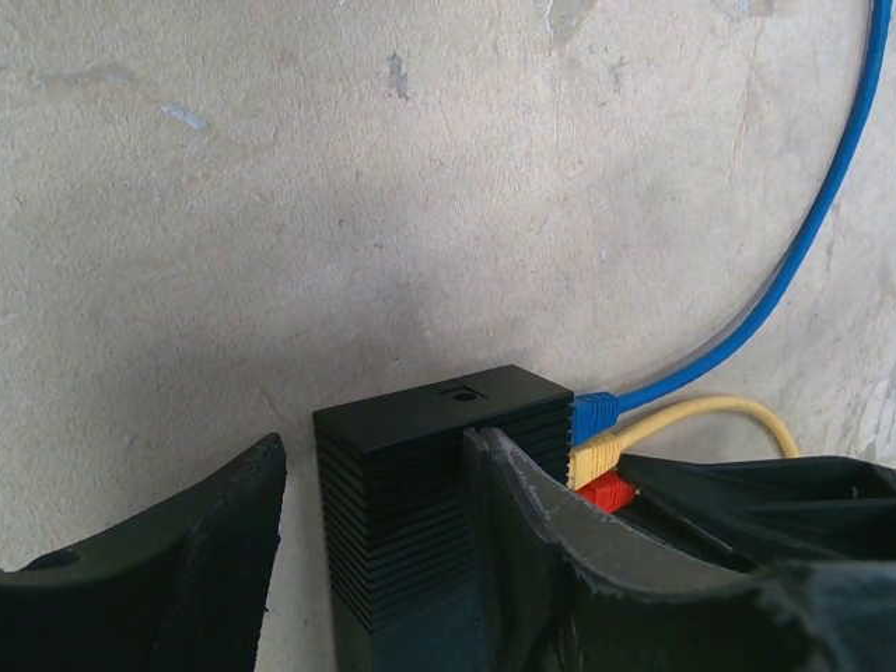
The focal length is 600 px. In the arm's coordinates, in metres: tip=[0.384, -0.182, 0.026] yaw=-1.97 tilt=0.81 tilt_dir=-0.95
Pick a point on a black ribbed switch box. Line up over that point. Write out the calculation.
Black ribbed switch box: pixel (388, 437)
Going straight down, the gripper lands at: (384, 439)
Error right in the picture ≈ -0.001 m
Error up in the picture ≈ 0.003 m
Picture right, in the arm's axes = (cos(yaw), sin(yaw)) = (cos(-1.97), sin(-1.97)) = (-0.389, -0.921)
Picture up, in the arm's axes = (-sin(yaw), cos(yaw)) = (0.921, -0.389)
Move = error right * picture right + error up * picture up = -0.001 * (-0.389, -0.921) + 0.003 * (0.921, -0.389) = (0.003, 0.000) m
Target = tip + move = (0.384, -0.182) + (0.003, 0.000) = (0.387, -0.182) m
Distance to move = sqrt(0.003^2 + 0.000^2) = 0.003 m
Already lined up (within 0.02 m)? 0.003 < 0.02, so yes
